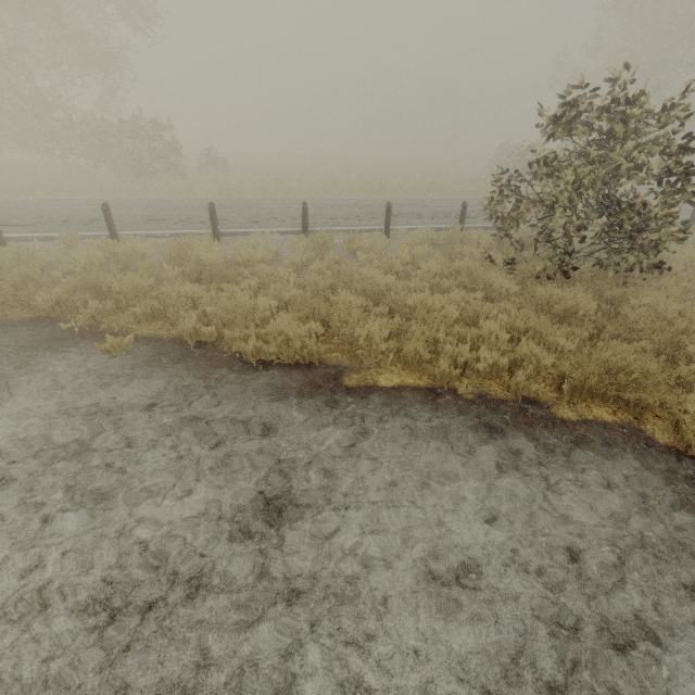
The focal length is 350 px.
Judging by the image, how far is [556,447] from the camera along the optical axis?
3.86 m

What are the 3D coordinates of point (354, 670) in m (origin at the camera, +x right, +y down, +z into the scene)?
(0.05, 2.10, 2.26)

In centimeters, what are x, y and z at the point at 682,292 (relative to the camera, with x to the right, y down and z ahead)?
(678, -111, 703)

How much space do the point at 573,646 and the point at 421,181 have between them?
2482cm

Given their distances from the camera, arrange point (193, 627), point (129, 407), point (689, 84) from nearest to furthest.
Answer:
point (193, 627) → point (129, 407) → point (689, 84)

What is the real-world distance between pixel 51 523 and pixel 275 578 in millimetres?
2061

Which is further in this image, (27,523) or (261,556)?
(27,523)

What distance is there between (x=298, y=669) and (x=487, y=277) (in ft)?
22.5

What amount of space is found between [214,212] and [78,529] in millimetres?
8467

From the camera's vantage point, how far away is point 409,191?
21.6 m

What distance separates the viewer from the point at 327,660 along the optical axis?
2303 millimetres

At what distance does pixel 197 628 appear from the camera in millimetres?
2424

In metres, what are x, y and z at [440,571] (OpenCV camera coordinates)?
(0.74, 1.78, 2.77)

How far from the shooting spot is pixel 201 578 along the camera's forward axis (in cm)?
269

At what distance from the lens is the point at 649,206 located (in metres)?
6.55

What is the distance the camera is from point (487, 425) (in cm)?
412

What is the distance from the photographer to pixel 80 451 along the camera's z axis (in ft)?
12.1

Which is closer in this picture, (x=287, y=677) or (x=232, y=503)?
(x=287, y=677)

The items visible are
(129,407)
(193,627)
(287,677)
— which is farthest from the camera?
(129,407)

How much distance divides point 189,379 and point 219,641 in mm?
3132

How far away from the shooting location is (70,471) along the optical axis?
3477 mm

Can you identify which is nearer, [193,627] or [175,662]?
[175,662]

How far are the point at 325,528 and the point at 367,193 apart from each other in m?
20.0
